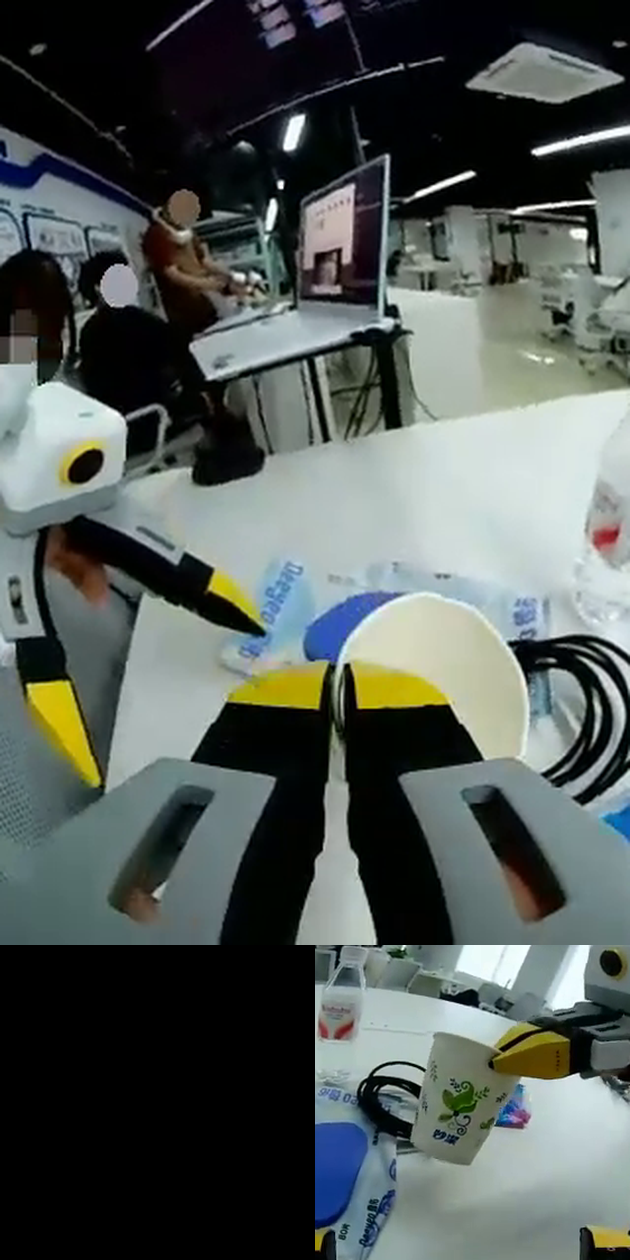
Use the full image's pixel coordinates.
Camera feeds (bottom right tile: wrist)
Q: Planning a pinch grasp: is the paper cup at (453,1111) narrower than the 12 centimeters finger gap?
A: Yep
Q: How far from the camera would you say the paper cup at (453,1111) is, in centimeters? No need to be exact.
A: About 16 centimeters
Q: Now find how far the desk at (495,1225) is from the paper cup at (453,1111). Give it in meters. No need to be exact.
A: About 0.12 meters
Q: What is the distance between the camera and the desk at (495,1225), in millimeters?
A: About 204 millimeters
